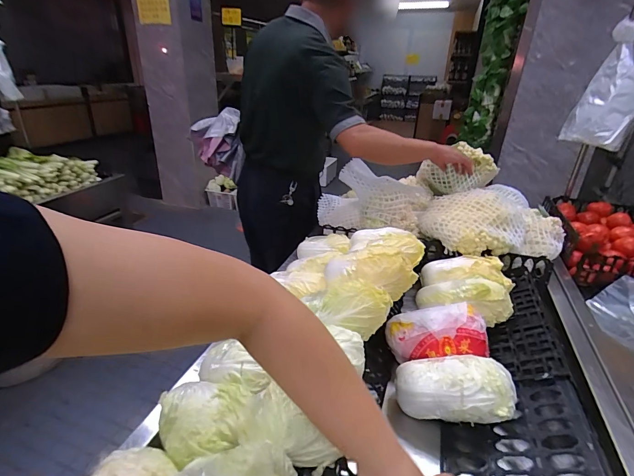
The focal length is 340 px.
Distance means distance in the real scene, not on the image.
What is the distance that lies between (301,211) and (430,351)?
683 mm

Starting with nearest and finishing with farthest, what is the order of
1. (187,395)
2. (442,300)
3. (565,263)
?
(187,395)
(442,300)
(565,263)

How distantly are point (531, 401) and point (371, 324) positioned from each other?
27.6 cm

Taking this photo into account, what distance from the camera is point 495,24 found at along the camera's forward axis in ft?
5.841

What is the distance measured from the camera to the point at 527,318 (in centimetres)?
69.0

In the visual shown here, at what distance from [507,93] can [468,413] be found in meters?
2.066

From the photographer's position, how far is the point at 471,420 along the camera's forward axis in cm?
51.8

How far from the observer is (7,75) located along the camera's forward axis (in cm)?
132.4

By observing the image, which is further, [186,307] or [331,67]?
[331,67]

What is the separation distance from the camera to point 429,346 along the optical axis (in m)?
0.622

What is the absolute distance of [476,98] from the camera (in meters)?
2.111

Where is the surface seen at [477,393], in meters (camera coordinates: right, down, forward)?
(0.236, 0.227, 0.509)

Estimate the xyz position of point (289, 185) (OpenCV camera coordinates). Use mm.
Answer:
(-91, -176, 1125)

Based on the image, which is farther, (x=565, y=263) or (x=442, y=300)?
(x=565, y=263)

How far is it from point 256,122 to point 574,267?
3.366 feet

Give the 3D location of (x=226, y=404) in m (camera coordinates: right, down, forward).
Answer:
(-0.120, 0.217, 0.454)

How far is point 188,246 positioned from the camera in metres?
0.262

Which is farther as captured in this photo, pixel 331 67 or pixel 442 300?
pixel 331 67

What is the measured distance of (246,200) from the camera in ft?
4.061

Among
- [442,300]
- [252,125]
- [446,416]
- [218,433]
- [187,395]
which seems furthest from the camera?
[252,125]

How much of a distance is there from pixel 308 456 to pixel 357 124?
0.720 meters

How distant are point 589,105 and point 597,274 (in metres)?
0.522

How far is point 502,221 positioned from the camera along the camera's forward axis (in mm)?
838
